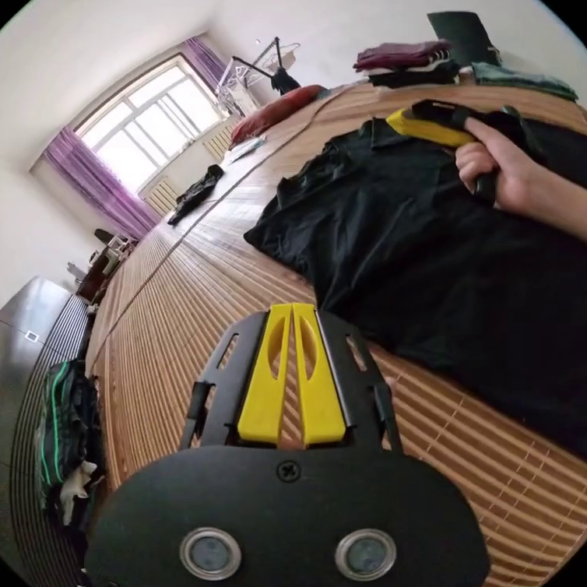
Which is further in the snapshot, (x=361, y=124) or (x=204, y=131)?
(x=204, y=131)

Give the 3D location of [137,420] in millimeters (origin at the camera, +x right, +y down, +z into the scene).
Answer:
(-358, 285, 375)

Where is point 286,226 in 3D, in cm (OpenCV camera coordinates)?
(-1.4, -14.5, 46.9)

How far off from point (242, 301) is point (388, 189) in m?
0.360

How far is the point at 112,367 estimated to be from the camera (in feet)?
1.928

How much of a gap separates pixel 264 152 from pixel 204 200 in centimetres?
42.2

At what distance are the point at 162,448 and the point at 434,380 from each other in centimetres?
44.4

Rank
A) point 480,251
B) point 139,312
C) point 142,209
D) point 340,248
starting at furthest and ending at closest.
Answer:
1. point 142,209
2. point 139,312
3. point 340,248
4. point 480,251

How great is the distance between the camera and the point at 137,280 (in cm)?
98.0

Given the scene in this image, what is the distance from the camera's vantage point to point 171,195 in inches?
168.66

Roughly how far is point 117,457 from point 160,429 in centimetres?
21.8

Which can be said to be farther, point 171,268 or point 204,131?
point 204,131

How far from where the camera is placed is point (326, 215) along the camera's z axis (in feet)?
1.389

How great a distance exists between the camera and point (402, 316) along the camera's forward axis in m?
0.243

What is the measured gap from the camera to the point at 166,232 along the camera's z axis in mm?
1210

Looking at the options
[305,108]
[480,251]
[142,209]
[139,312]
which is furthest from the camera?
[142,209]

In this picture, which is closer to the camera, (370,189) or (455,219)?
(455,219)

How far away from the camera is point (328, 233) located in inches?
15.26

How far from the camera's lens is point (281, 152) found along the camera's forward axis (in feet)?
2.922

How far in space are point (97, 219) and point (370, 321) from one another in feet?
18.267

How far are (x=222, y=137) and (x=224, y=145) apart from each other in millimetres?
218

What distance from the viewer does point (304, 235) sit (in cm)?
42.1

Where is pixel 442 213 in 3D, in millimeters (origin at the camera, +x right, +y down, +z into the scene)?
(231, -126, 287)
